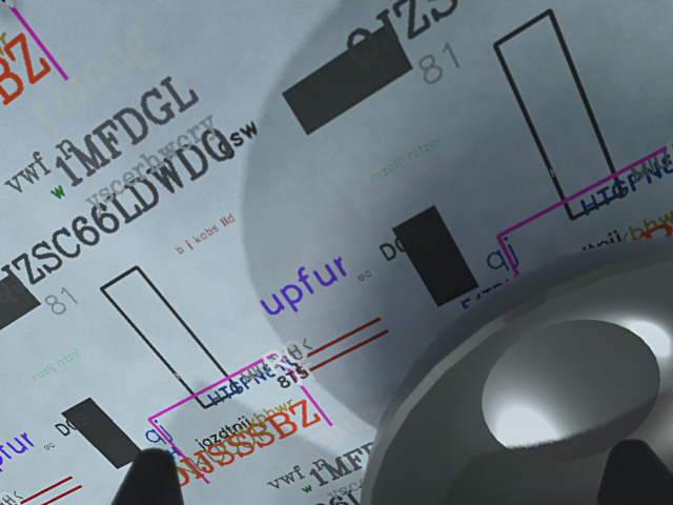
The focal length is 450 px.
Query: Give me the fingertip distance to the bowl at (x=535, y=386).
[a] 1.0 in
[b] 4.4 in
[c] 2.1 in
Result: [b] 4.4 in
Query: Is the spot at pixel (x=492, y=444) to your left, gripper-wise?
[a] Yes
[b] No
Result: [b] No
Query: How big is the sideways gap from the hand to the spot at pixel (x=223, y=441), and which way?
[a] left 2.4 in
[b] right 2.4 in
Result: [a] left 2.4 in
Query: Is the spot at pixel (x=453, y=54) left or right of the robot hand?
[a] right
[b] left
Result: [a] right
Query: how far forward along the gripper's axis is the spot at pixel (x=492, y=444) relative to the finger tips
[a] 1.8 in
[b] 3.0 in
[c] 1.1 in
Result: [b] 3.0 in
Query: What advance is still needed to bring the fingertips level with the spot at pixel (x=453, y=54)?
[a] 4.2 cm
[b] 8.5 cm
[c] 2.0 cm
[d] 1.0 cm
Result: [b] 8.5 cm
